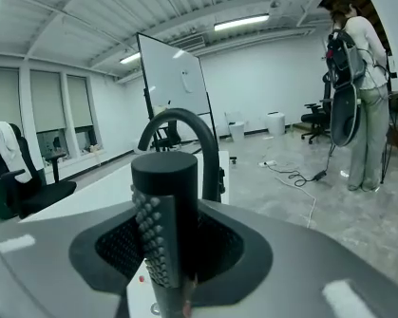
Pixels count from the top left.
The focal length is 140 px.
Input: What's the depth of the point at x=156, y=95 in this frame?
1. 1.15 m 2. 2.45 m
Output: 1
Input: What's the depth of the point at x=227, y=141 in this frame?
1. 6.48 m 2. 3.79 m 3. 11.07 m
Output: 2
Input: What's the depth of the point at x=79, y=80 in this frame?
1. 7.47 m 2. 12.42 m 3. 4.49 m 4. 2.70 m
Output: 4
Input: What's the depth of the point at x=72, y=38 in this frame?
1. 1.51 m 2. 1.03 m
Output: 1
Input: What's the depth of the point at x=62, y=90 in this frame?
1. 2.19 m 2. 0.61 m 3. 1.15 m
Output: 1
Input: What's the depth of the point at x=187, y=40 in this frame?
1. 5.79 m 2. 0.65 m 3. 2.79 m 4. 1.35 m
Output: 3
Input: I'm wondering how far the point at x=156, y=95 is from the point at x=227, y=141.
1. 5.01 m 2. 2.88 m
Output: 2
